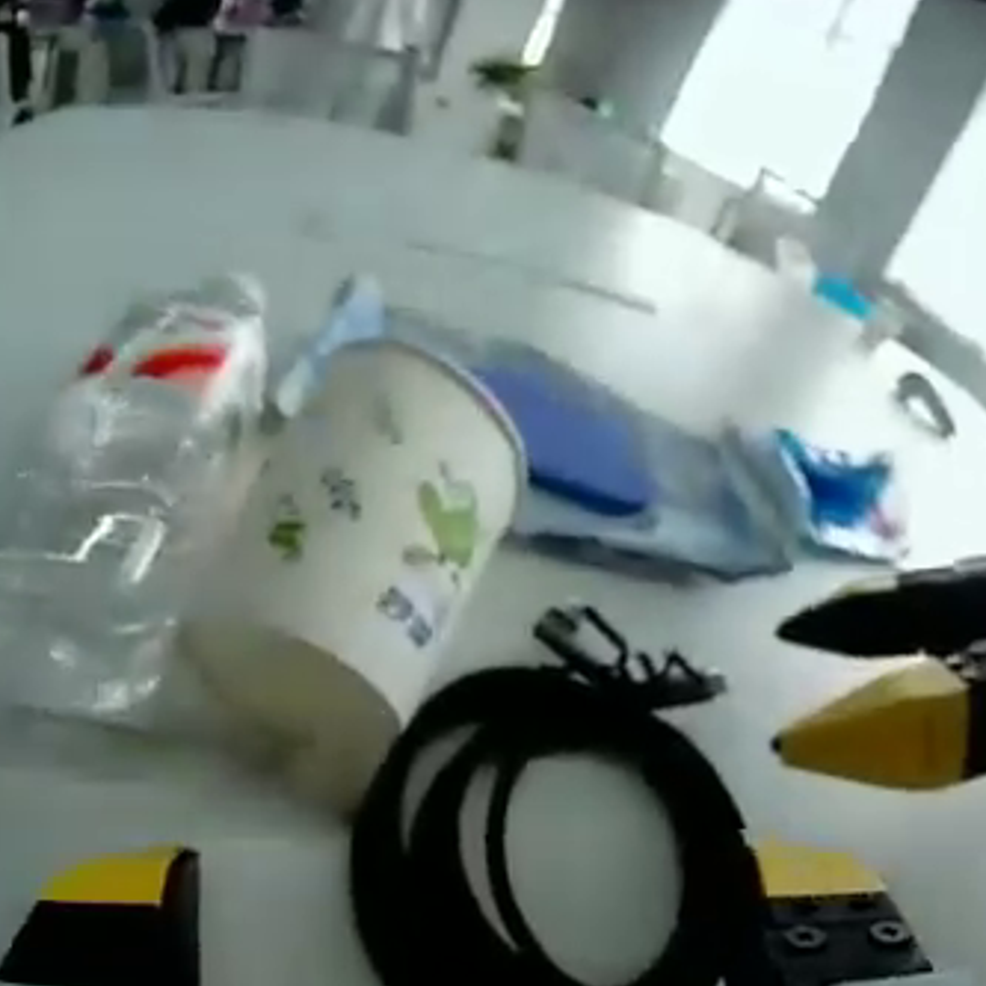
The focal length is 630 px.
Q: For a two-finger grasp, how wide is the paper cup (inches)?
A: 2.0 inches
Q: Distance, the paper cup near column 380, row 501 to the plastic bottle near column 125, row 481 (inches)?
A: 2.3 inches
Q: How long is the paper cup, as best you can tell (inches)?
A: 3.8 inches
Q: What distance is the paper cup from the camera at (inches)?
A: 5.0 inches
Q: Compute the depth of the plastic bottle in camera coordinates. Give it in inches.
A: 5.0 inches
